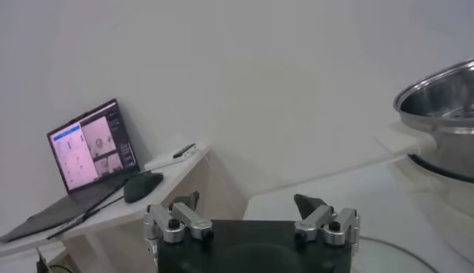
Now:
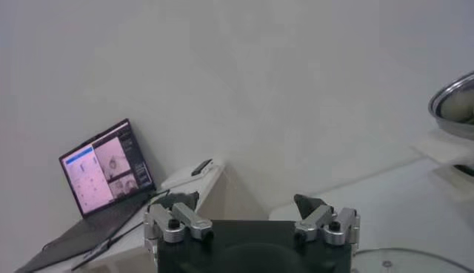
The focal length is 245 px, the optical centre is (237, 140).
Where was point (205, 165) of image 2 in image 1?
[187, 148]
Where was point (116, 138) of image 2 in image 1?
[104, 117]
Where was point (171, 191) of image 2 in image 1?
[152, 172]
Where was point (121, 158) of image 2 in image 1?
[107, 137]
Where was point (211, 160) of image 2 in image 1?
[194, 145]
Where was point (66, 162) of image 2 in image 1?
[53, 139]
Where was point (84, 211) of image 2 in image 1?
[70, 188]
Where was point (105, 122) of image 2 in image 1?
[93, 101]
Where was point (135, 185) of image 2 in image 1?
[119, 165]
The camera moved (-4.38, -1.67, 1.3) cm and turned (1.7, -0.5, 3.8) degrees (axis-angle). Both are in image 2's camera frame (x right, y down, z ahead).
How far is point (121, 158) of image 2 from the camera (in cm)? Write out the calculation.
Match in image 1: (107, 137)
Lens distortion: small
Corrected for the turn = (107, 137) rotated by (-1.7, 0.5, -3.8) degrees = (110, 153)
Parallax in x = 110 - 121 = -11 px
Pixels from centre = 110 - 237 = -127 px
Depth = (focal length * move right - pixels from centre * move ahead) / parallax = (245 * (-4.38) - (-127) * 1.3) / (-11) = (-1073.1 - (-165.1)) / (-11) = -908 / (-11) = 82.5 cm
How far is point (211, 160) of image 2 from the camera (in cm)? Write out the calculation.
Match in image 1: (194, 145)
Lens distortion: small
Corrected for the turn = (194, 145) rotated by (-1.7, 0.5, -3.8) degrees = (197, 155)
Parallax in x = 197 - 211 = -14 px
Pixels from centre = 197 - 237 = -40 px
Depth = (focal length * move right - pixels from centre * move ahead) / parallax = (245 * (-4.38) - (-40) * 1.3) / (-14) = (-1073.1 - (-52)) / (-14) = -1021.1 / (-14) = 72.9 cm
